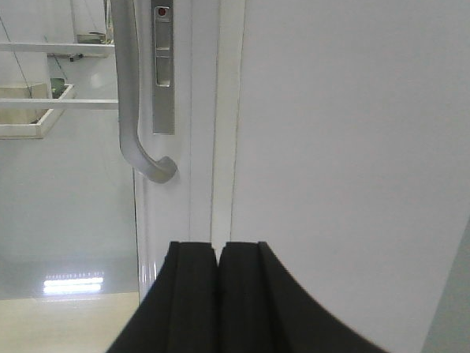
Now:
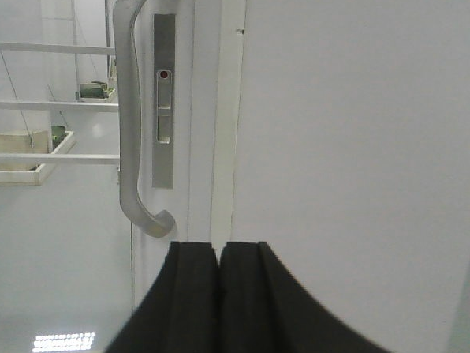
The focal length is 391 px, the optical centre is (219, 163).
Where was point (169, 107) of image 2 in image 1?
[168, 47]
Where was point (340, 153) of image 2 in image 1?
[346, 96]
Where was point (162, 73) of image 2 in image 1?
[160, 10]
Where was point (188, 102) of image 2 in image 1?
[188, 42]
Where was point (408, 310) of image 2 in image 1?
[408, 254]
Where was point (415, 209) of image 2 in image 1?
[421, 154]
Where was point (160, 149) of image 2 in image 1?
[160, 93]
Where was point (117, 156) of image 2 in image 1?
[116, 101]
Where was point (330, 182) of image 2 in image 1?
[335, 126]
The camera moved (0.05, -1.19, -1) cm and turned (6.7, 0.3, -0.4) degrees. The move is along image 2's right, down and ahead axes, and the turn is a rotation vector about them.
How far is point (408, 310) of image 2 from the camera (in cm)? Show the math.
Match in image 1: (408, 254)
Lens distortion: small
Corrected for the turn = (408, 254) rotated by (-6.7, -0.3, 0.4) degrees = (411, 305)
Shift in y = 305 - 310 = -5 px, too small to triangulate
Depth ≈ 63.8 cm
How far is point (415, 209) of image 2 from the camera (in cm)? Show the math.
Match in image 1: (421, 154)
Lens distortion: small
Corrected for the turn = (421, 154) rotated by (-6.7, -0.3, 0.4) degrees = (419, 201)
Shift in y = 201 - 209 = -8 px, too small to triangulate
Depth ≈ 58.2 cm
